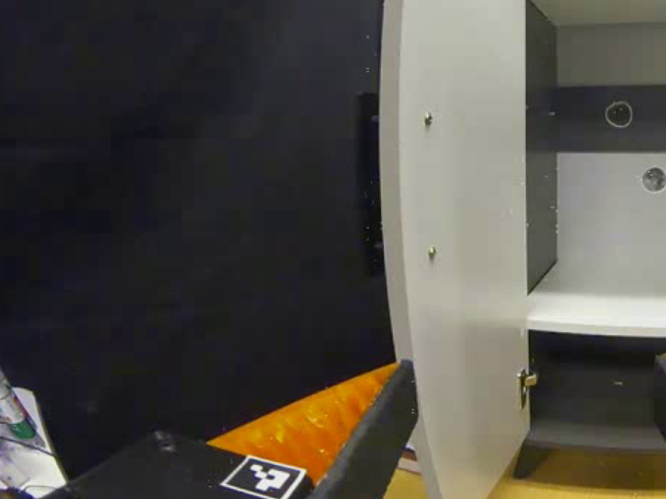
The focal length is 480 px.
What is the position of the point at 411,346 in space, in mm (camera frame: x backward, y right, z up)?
(-293, 44, -68)

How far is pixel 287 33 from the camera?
34.17 inches

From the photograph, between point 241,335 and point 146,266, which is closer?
point 146,266

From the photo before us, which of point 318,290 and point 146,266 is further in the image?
point 318,290

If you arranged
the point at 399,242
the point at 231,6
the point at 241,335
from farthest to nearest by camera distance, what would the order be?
the point at 241,335
the point at 231,6
the point at 399,242

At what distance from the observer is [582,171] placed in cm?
61.9

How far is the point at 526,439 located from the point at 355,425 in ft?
1.670

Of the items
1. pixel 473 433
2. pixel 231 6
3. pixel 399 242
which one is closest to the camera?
pixel 399 242

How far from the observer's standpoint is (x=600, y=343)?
0.690 m

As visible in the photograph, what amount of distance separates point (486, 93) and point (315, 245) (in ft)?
2.333

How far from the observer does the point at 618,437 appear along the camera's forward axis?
19.08 inches

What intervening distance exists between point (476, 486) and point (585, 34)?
67.7 centimetres

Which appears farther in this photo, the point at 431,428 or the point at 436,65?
the point at 431,428

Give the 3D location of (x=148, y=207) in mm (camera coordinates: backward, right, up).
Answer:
(-807, -339, 62)

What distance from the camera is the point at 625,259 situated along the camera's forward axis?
62.2cm

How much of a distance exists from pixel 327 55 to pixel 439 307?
2.616ft

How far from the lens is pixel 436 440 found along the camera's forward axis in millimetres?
325

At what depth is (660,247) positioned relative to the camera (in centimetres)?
58.5

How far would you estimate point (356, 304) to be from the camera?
1.123 m

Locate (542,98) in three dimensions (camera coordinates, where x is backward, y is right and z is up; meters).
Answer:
(-0.534, 0.259, 0.218)

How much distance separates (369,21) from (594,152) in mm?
650

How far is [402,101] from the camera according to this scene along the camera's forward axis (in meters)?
0.251
